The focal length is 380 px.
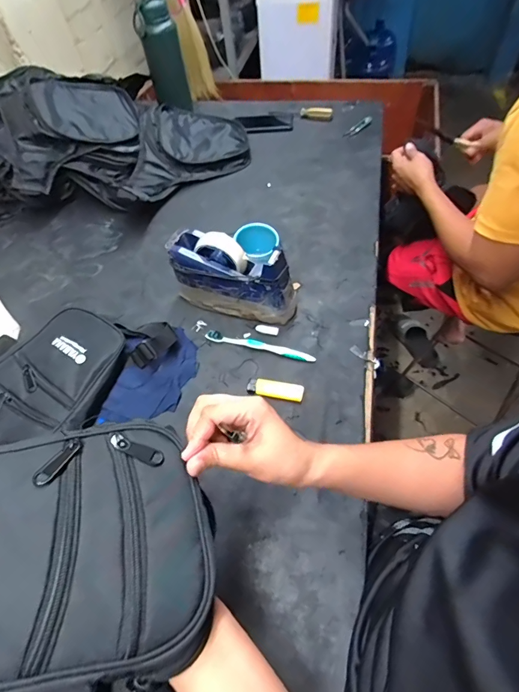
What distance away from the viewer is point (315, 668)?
0.366 meters

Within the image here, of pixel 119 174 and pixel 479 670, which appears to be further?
pixel 119 174

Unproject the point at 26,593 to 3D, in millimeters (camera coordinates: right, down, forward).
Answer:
(-139, 148, 226)

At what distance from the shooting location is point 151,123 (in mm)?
856

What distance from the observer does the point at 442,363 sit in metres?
1.527

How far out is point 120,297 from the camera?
69.2cm

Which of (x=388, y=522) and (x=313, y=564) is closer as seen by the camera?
(x=313, y=564)

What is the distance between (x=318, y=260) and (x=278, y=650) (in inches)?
22.77

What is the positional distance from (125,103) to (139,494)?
924 millimetres

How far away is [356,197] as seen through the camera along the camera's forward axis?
0.813 metres

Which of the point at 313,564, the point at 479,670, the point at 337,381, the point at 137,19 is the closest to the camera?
the point at 479,670

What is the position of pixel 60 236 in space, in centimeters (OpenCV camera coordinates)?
(-43.2, -23.8, 81.9)

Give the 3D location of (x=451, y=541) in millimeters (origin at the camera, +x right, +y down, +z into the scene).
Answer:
(131, 133, 257)

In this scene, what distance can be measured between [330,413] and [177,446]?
26.0 centimetres

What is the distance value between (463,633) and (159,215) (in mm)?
856

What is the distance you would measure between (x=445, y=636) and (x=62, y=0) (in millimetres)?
1938

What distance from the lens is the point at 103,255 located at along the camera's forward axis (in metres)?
0.778

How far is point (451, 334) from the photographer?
1.232 m

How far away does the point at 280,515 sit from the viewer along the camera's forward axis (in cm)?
45.0

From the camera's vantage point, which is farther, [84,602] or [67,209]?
[67,209]

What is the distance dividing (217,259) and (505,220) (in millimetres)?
460

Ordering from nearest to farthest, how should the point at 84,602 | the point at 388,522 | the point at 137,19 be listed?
the point at 84,602 → the point at 388,522 → the point at 137,19

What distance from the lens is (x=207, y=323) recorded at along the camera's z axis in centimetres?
64.2
